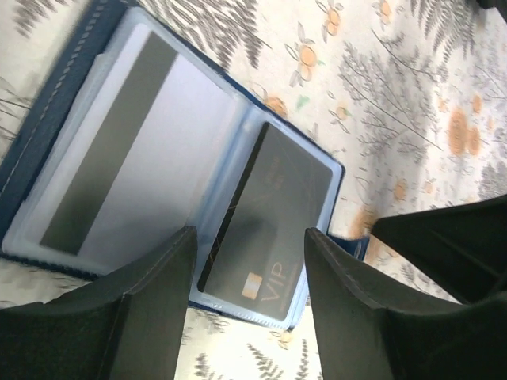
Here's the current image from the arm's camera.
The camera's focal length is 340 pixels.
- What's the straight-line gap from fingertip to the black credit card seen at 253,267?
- 2.0 cm
